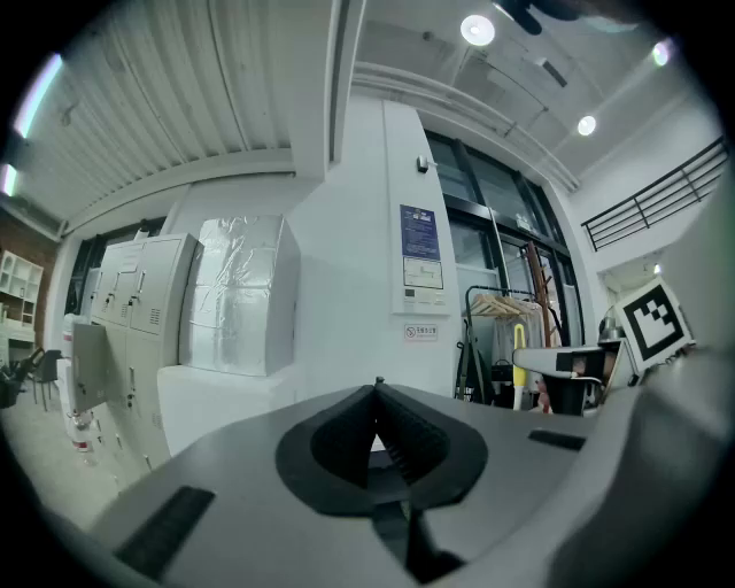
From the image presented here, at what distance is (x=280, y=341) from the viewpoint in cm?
73.0

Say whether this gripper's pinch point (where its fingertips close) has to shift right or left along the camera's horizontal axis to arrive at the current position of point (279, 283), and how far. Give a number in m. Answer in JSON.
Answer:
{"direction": "left", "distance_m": 0.400}

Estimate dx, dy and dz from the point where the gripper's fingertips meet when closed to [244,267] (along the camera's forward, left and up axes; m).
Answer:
(0.508, 0.525, 0.175)

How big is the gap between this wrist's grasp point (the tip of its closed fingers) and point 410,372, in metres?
1.04

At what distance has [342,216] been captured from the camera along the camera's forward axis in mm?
1195

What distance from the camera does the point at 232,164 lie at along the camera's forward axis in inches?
40.71

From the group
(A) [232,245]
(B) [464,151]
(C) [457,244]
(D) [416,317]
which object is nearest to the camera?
(A) [232,245]

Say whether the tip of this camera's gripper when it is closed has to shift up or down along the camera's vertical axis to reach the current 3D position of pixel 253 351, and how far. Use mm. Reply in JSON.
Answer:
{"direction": "down", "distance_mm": 154}

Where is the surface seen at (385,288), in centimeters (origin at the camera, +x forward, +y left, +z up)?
(112.8, -10.0, 5.0)

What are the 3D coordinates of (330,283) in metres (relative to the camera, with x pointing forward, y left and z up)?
(1.064, 0.249, 0.083)

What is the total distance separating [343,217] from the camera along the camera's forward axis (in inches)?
47.04

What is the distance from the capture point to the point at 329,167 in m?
1.29

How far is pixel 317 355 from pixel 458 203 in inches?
85.13

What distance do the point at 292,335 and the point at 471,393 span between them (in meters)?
1.11

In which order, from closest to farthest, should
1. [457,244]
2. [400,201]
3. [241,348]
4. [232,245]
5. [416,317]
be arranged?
1. [241,348]
2. [232,245]
3. [416,317]
4. [400,201]
5. [457,244]

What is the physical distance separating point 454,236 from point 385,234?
1.07 meters

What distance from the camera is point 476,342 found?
1047mm

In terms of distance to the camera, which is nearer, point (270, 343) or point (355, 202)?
point (270, 343)

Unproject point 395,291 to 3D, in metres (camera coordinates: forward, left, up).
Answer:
(1.093, -0.162, 0.034)

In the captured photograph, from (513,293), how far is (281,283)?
1807 millimetres

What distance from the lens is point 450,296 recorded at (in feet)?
3.82

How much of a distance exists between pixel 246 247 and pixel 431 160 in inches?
77.21

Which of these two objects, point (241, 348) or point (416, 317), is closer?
point (241, 348)

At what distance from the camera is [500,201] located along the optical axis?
2.33m

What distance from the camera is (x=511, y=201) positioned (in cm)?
246.3

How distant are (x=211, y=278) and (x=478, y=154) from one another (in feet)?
15.03
